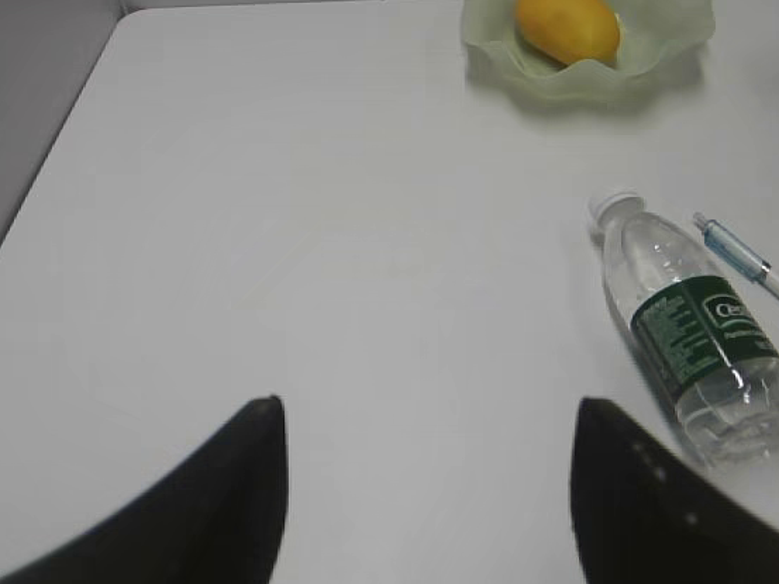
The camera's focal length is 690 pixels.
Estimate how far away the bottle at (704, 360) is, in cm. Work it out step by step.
Real span: about 16.6 cm
Opposite edges: (601, 205), (766, 452)
Span in pixels = sqrt((766 - 601)^2 + (452 - 205)^2) = 297 px
Distance from the camera = focal length * real span / span in pixels = 690 * 16.6 / 297 = 38.6 cm
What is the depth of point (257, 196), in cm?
51.3
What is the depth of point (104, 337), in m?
0.434
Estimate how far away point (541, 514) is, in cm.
35.0
